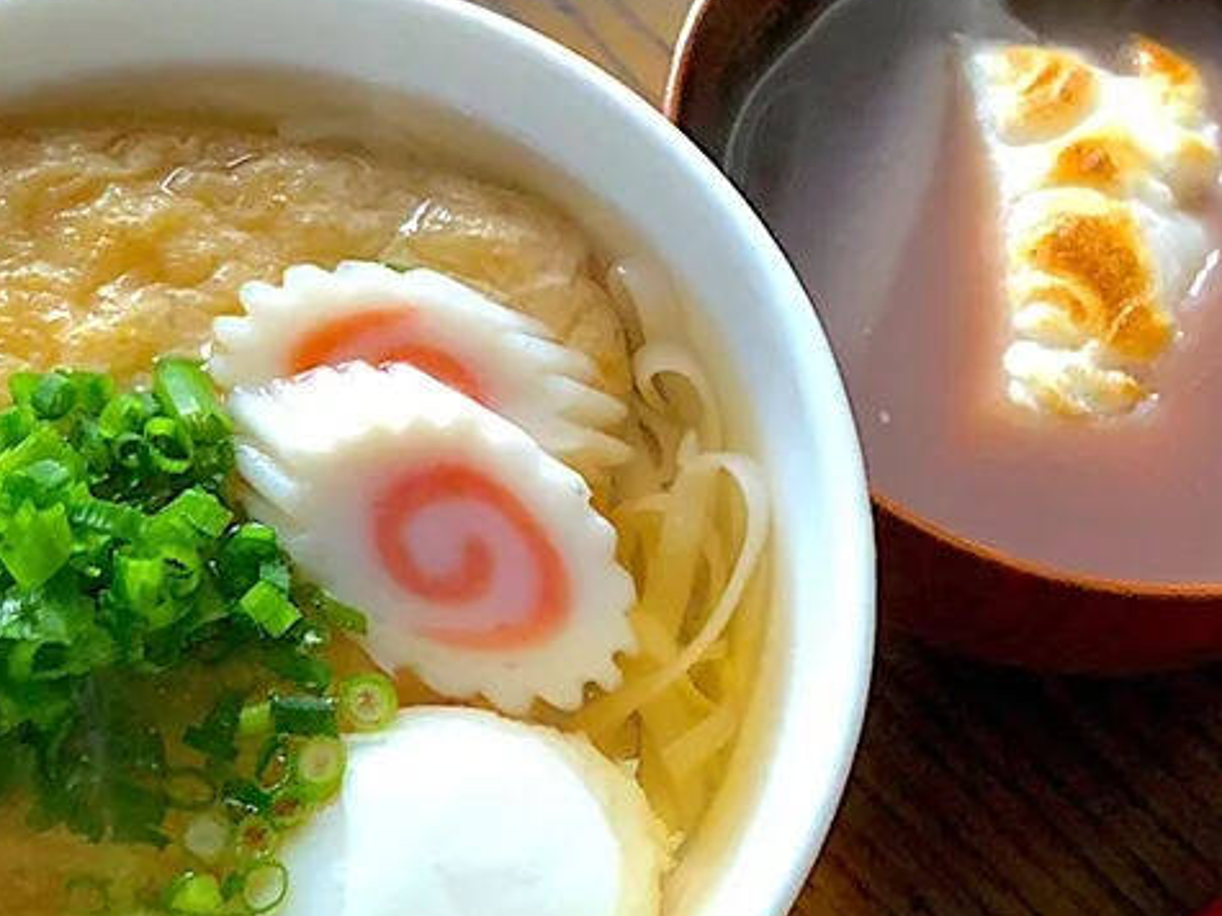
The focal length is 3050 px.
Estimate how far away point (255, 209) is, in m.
0.383
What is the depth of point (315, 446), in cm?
36.5
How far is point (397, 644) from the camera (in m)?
0.373
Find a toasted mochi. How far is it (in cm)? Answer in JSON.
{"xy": [1094, 214], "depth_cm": 40.4}
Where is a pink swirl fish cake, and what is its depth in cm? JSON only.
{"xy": [428, 346], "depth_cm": 37.7}
